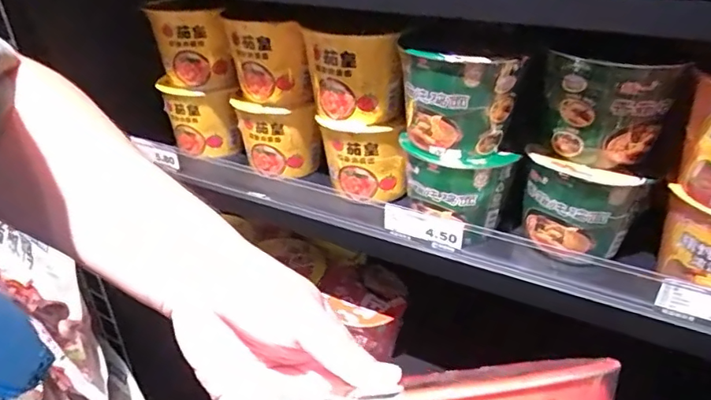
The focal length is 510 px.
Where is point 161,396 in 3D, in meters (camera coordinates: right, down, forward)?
(-0.406, 0.410, 1.071)

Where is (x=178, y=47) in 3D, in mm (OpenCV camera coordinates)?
(-241, -207, 698)

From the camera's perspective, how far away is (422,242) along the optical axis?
0.574 metres

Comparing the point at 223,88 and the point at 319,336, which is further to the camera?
the point at 223,88

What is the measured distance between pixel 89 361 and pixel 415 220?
1.854 feet

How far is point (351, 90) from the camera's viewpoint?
56.8 cm

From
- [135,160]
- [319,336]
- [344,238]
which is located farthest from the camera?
[344,238]

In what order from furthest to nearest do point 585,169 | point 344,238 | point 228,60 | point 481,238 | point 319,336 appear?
point 228,60 > point 344,238 > point 481,238 > point 585,169 > point 319,336

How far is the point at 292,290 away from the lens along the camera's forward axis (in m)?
0.282

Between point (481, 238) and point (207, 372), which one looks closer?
point (207, 372)

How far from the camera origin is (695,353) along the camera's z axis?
0.460 meters

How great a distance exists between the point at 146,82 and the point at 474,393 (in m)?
0.716

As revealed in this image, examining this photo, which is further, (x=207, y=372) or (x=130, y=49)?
(x=130, y=49)

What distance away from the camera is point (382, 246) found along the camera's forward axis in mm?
595

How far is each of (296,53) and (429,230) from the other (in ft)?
0.893

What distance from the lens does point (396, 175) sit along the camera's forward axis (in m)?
0.634

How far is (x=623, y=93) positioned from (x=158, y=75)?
1.981ft

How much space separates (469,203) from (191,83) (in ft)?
1.423

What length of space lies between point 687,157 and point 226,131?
1.902 feet

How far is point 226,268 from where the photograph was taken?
29.0 centimetres

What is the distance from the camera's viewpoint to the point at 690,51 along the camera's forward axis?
0.369 m

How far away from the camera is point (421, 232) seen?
57.3cm

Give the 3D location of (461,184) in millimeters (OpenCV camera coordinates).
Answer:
(108, -16, 524)
